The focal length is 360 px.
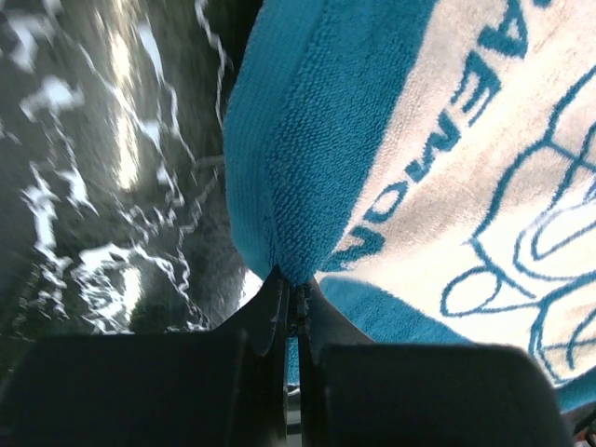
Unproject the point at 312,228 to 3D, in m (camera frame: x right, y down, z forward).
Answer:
(0.005, 0.001, 0.137)

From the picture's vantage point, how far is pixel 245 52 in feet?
0.446

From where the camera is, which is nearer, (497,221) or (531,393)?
(531,393)

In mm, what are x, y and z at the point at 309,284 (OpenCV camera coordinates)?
(3, 19, 118)

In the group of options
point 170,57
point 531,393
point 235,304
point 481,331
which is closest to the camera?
point 531,393

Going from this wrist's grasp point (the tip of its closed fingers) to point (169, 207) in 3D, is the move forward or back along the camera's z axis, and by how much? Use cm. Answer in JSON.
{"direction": "forward", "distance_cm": 2.1}

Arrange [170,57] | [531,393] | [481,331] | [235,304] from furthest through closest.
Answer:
[481,331], [235,304], [170,57], [531,393]

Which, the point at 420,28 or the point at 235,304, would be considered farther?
the point at 235,304

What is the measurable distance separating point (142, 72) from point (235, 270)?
0.108 metres

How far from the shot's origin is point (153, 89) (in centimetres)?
13.9

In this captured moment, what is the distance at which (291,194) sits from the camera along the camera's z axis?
134 mm

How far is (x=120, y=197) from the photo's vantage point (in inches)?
6.38

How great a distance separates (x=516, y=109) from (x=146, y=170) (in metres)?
0.182

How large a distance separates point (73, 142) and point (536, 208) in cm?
25.0

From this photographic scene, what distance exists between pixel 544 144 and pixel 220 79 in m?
0.175

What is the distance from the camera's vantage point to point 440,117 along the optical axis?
17.9cm

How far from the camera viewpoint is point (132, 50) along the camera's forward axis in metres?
0.131

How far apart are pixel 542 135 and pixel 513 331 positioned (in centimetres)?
16.3

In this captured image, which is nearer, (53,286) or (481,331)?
(53,286)

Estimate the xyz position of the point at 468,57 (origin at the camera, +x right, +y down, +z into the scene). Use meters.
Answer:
(0.077, -0.077, 0.163)

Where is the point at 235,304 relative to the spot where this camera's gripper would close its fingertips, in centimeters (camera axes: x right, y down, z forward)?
(-3.6, 2.7, 6.7)

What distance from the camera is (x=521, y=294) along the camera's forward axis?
266 mm

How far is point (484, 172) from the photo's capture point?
0.202 metres

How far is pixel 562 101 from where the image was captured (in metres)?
0.183

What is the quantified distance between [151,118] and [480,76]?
14.9 cm

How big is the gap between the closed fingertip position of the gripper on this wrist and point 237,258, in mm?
57

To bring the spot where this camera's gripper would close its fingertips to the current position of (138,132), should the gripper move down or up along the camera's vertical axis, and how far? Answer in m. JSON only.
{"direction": "up", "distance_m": 0.058}
